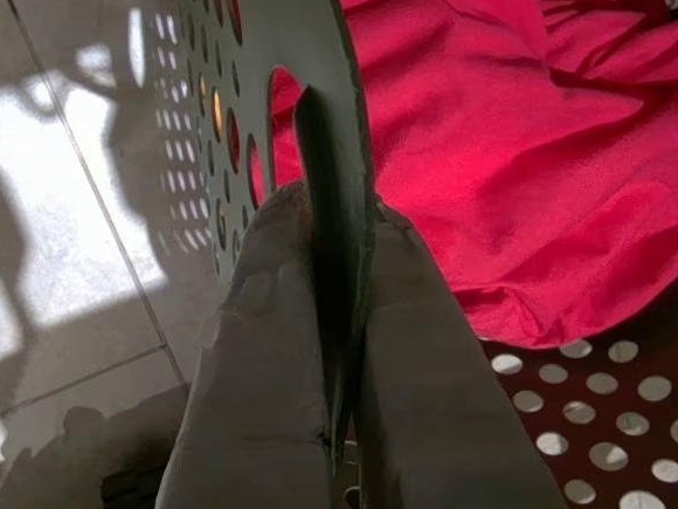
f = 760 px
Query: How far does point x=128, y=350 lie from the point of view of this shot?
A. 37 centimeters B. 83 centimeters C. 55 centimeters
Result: C
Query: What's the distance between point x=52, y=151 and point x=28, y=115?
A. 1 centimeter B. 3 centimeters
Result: B
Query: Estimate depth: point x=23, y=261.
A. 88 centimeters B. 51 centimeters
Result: B
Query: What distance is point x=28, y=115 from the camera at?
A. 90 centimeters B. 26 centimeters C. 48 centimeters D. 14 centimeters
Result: C
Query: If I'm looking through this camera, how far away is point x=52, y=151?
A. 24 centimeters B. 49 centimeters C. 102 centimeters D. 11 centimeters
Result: B
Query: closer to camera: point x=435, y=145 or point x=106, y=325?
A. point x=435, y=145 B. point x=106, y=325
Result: A
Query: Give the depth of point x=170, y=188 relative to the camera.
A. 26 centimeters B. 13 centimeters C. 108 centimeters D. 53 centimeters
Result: D
